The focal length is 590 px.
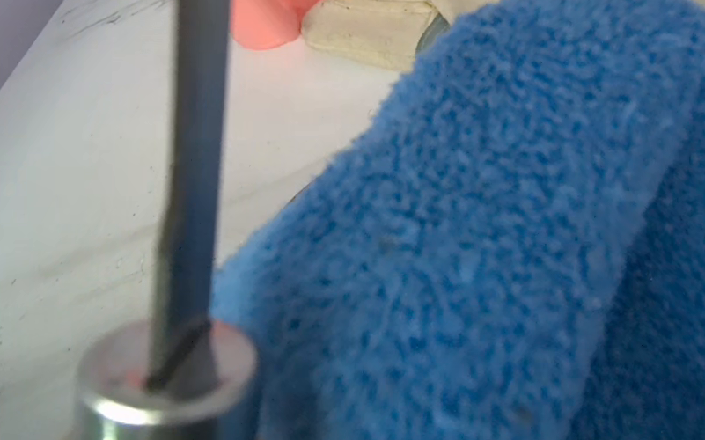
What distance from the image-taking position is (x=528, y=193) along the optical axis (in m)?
0.068

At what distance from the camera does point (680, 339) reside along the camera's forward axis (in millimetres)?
86

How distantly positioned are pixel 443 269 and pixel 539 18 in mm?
36

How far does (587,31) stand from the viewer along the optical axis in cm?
7.6

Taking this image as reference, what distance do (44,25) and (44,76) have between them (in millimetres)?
133

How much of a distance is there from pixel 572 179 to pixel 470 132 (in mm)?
13

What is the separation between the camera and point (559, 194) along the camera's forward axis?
0.224 feet

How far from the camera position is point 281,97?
0.379 m

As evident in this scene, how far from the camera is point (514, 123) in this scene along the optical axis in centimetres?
7.2

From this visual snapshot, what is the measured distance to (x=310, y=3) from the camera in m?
0.374

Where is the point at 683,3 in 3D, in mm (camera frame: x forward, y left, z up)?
(81, -50, 30)

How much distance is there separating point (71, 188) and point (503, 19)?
0.434 m

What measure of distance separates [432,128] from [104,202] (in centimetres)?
39.1

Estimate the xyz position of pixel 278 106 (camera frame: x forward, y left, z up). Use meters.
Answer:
(0.377, 0.046, 0.069)

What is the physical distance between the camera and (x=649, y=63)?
75 millimetres

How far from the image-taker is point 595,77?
0.073m

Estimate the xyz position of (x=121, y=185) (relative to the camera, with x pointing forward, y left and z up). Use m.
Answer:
(0.423, 0.155, 0.026)
